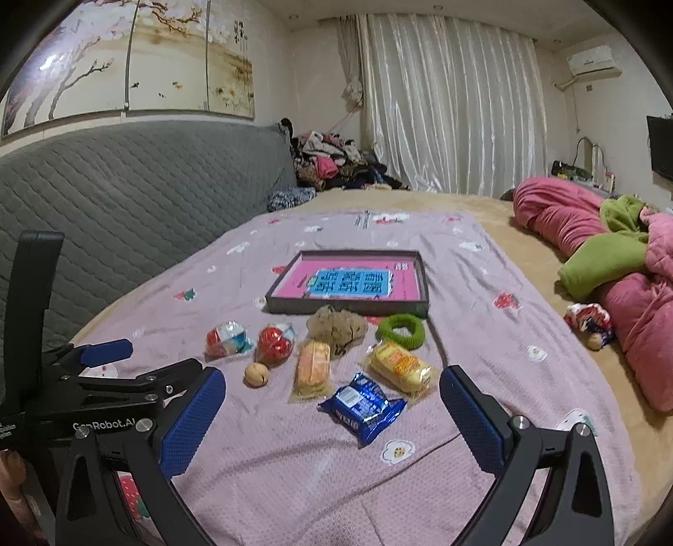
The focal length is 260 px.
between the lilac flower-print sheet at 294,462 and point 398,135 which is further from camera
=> point 398,135
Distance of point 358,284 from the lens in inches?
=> 21
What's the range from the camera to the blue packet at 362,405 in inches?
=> 10
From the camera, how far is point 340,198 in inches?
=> 59
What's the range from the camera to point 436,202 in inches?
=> 51
